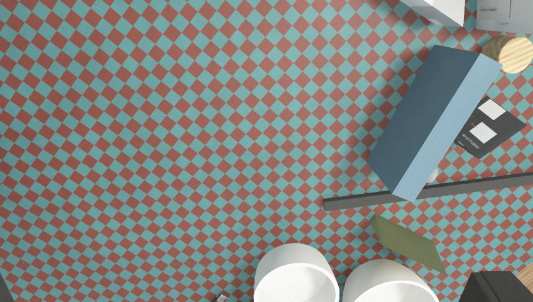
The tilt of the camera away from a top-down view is 21 deg.
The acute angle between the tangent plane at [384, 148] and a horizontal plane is 90 deg.
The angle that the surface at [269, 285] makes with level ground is 0 deg.
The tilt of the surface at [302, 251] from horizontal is 84 deg.
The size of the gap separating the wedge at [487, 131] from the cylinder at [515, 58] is 3 centimetres.
